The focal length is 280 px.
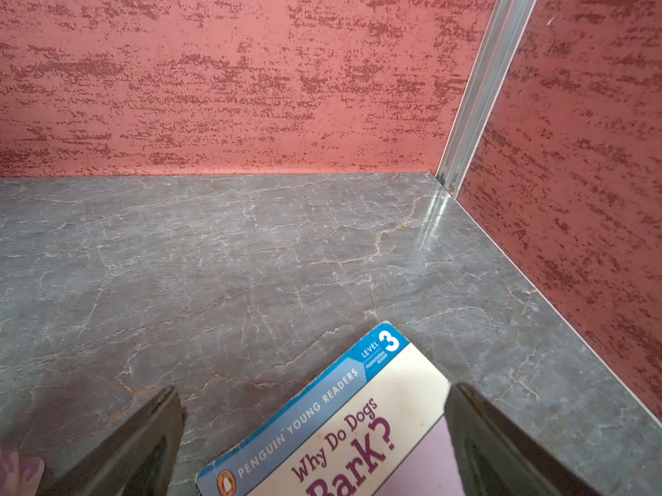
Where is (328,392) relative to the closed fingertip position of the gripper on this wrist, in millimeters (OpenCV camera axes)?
(4, 39, 89)

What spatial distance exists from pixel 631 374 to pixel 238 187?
465mm

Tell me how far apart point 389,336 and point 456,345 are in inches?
2.83

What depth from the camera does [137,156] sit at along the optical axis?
395 mm

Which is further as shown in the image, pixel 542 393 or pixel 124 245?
pixel 124 245

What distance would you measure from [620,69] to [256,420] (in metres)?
0.422

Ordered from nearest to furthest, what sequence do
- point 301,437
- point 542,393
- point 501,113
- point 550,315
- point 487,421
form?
point 487,421
point 301,437
point 542,393
point 550,315
point 501,113

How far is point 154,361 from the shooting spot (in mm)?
199

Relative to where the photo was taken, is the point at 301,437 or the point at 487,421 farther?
the point at 301,437

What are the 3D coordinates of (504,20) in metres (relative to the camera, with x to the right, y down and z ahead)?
(0.223, -0.275, 0.372)

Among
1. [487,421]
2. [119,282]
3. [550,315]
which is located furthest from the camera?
[550,315]

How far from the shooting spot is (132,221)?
308 mm

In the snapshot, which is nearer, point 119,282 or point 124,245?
point 119,282

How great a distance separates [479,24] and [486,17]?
0.011 m

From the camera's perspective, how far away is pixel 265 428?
0.172 metres

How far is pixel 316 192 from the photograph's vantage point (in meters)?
0.392

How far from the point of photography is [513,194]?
15.67 inches

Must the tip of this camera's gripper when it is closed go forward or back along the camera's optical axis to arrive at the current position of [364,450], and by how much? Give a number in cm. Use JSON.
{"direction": "forward", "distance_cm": 7.0}

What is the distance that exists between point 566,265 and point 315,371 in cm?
31.1

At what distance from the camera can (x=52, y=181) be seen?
348mm

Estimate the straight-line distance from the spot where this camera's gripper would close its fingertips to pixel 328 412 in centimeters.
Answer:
9.5

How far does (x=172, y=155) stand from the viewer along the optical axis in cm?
40.5

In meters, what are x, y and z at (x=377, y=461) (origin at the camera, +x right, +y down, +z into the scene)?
(0.026, 0.113, 0.163)

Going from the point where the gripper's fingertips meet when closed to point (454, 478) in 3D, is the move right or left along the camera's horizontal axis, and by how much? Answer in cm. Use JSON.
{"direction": "right", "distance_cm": 7.3}

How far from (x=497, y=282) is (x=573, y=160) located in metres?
0.155

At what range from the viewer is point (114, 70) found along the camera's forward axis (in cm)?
32.7

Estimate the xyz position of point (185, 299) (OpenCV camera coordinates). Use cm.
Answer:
(-13.1, 4.3, 24.1)
